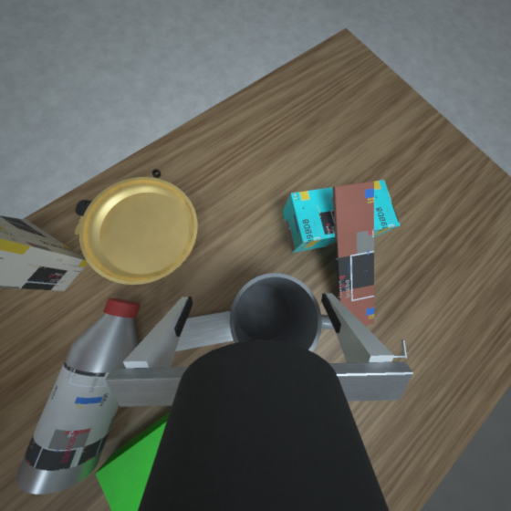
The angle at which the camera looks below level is 77 degrees.
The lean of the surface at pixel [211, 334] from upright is 90 degrees.
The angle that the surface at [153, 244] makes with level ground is 0 degrees.
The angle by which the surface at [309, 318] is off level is 90 degrees.
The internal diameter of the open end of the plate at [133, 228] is 12 centimeters.
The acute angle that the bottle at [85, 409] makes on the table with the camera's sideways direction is 76 degrees.
